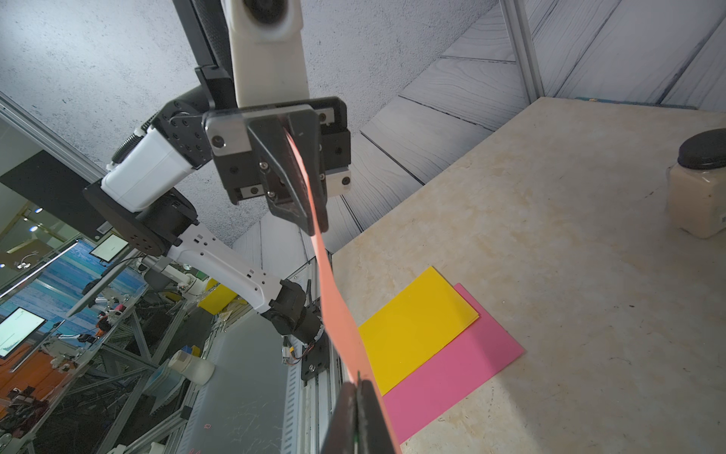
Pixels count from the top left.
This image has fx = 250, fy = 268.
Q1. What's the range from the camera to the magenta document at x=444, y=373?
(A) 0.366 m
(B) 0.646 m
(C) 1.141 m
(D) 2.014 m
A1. (A)

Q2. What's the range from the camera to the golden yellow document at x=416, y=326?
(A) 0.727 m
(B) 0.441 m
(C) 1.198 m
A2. (B)

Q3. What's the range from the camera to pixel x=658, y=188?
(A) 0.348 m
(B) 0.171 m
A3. (A)

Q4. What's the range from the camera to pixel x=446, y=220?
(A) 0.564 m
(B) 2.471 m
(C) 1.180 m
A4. (A)

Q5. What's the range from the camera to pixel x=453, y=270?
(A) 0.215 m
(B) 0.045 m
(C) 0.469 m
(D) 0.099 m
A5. (C)

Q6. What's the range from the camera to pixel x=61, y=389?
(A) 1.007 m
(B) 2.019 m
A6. (B)

